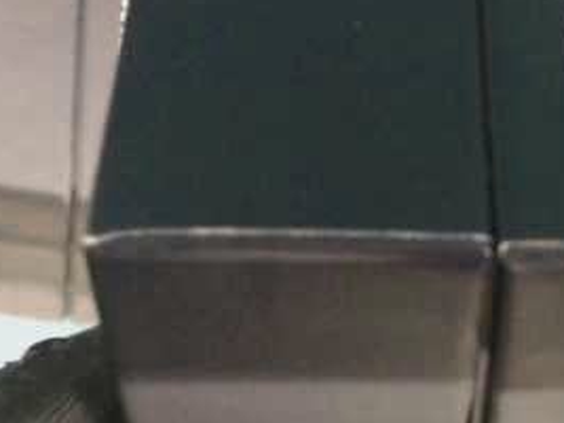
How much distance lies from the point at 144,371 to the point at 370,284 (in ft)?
0.063

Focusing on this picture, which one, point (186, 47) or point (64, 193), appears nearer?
point (186, 47)

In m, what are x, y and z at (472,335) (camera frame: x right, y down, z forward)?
(0.013, 0.009, 0.096)

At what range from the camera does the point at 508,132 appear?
96mm

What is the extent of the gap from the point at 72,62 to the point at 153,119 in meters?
0.218

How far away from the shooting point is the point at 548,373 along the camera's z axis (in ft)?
0.325

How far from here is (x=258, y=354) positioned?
98mm

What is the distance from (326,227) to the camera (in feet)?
0.294

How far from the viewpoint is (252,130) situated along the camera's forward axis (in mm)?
95

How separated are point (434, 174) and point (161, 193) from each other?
18 millimetres

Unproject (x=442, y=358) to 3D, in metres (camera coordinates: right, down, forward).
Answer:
(0.011, 0.011, 0.098)

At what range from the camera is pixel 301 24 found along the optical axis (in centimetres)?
10.3

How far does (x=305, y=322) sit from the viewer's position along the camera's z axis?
95 millimetres

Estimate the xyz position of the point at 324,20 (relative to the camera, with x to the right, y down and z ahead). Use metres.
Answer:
(0.003, -0.014, 0.103)

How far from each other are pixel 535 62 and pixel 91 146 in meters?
0.223

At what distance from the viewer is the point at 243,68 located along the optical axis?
0.099 meters

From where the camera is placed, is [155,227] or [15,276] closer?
[155,227]

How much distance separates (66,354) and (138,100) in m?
0.037

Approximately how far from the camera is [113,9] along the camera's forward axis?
305 mm

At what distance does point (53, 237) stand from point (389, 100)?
0.771 ft

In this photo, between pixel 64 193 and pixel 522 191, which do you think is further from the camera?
pixel 64 193
